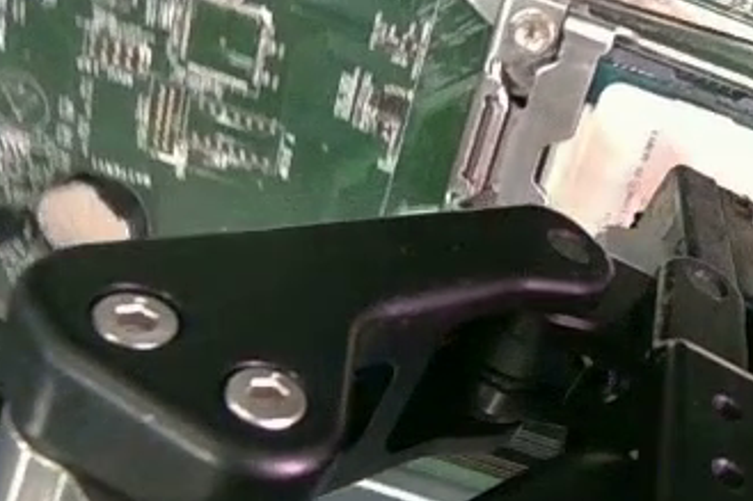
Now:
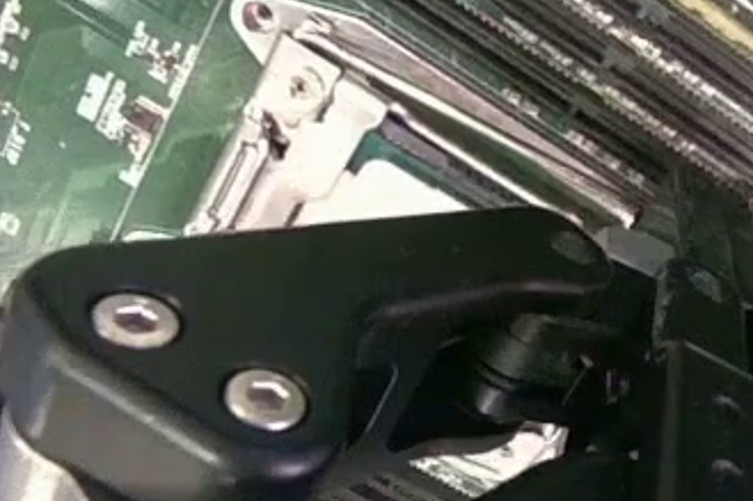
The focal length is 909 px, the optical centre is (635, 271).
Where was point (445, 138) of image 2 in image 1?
[671, 49]
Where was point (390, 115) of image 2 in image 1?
[617, 40]
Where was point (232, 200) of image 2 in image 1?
[484, 159]
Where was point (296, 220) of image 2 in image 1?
[546, 163]
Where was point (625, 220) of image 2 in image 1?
out of view
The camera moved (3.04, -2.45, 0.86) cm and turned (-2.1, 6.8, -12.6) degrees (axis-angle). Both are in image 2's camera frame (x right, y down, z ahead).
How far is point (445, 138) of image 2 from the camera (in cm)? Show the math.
Same point in image 1: (671, 49)
Lens distortion: small
Corrected for the turn = (671, 49) rotated by (2.1, -6.8, 12.6) degrees = (615, 15)
Shift in x = 615 - 445 = 170 px
Pixels from centre = 615 - 635 = -20 px
Depth = (focal length × move right - pixels from centre × move ahead) / shift = (909 × 3.04 - (-20) × 0.86) / 170 = (2763.36 - (-17.2)) / 170 = 2780.56 / 170 = 16.4 cm
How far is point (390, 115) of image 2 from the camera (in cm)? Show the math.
Same point in image 1: (617, 40)
Lens distortion: small
Corrected for the turn = (617, 40) rotated by (2.1, -6.8, 12.6) degrees = (564, -7)
Shift in x = 564 - 390 = 174 px
Pixels from centre = 564 - 635 = -71 px
Depth = (focal length × move right - pixels from centre × move ahead) / shift = (909 × 3.04 - (-71) × 0.86) / 174 = (2763.36 - (-61.06)) / 174 = 2824.42 / 174 = 16.2 cm
